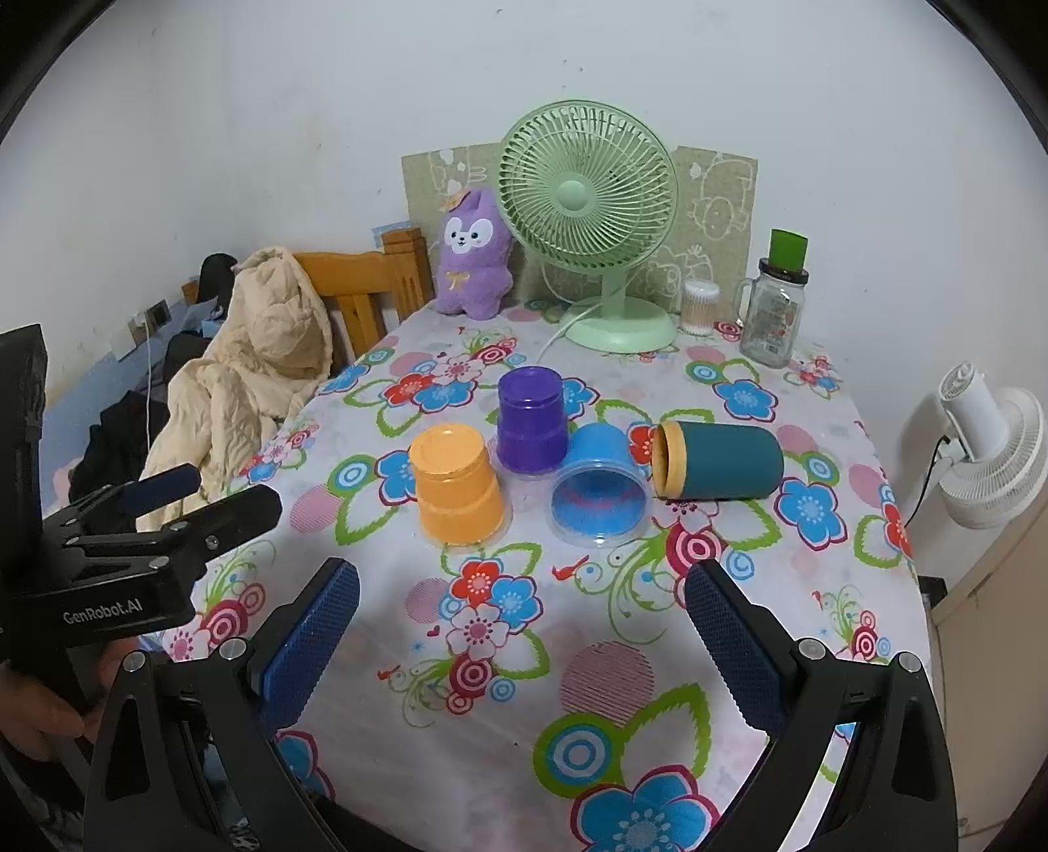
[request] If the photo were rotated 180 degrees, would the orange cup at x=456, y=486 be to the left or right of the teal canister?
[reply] Right.
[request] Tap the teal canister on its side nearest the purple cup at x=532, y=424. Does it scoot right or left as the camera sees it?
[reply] Right.
